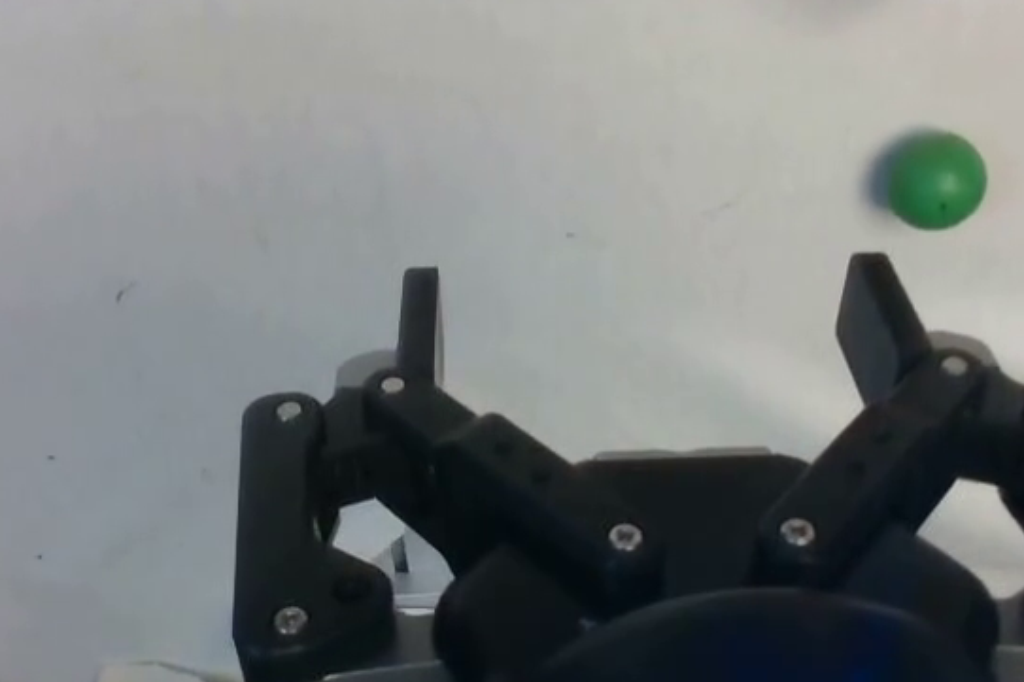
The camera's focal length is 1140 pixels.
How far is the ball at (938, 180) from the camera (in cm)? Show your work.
Actual size ≈ 4.2 cm
Endpoints: (938, 133), (938, 229)
Size in pixels = 229 − 133 = 96 px
Distance from the camera = focal length × actual size / size in pixels = 1140 × 4.2 / 96 = 49.9 cm
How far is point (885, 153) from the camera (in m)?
0.539
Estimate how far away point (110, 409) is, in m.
0.638
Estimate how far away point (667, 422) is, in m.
0.647
